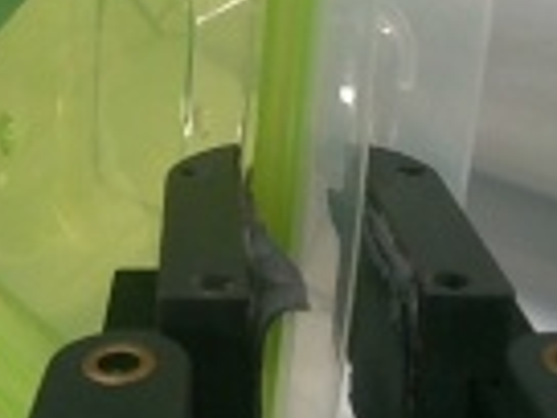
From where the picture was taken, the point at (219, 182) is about 10 centimetres away.
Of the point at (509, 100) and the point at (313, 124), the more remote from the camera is the point at (509, 100).
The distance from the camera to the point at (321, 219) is 10 centimetres.
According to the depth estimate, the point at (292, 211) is 10 centimetres from the camera.
